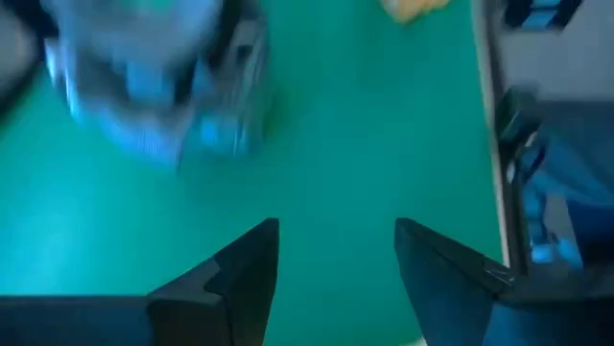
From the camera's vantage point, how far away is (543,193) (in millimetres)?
316

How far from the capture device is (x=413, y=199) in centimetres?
32.4

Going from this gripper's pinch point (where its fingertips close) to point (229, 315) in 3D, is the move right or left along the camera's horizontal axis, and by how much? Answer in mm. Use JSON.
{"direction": "left", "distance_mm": 25}

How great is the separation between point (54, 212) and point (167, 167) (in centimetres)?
14.0

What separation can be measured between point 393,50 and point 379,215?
0.224m

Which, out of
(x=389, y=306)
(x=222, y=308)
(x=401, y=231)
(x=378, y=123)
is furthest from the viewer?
(x=378, y=123)

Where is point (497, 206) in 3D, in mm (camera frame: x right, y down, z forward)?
(190, 30, 312)

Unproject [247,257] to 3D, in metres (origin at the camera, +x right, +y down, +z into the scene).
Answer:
(-0.015, 0.019, 0.075)

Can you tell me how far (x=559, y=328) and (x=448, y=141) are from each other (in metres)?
0.330

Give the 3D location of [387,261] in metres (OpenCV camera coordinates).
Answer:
(0.075, 0.083, 0.302)

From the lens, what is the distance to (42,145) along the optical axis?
39.1cm

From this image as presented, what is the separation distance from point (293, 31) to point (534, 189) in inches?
13.98

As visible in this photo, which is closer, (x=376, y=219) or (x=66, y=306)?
(x=66, y=306)

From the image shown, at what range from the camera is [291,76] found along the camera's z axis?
40.4 centimetres

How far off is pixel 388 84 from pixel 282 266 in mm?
250

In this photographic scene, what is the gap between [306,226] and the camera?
0.325m

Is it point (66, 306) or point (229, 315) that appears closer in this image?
point (66, 306)

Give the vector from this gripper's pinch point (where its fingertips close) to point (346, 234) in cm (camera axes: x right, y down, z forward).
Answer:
(2.8, 4.1, 20.7)

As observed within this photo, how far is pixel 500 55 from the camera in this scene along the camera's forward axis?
0.385 meters

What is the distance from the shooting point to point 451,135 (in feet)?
1.142

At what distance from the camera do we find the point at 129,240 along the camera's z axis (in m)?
0.339

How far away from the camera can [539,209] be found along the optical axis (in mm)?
308

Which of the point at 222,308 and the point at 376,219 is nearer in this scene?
the point at 222,308

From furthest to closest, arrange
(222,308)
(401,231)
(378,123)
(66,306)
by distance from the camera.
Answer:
(378,123) > (401,231) > (222,308) > (66,306)

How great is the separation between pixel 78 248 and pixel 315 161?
0.280 meters

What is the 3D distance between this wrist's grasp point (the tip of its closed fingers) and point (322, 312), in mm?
210

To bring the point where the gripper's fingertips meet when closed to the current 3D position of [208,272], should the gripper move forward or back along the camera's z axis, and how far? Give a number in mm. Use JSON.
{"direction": "back", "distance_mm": 42}
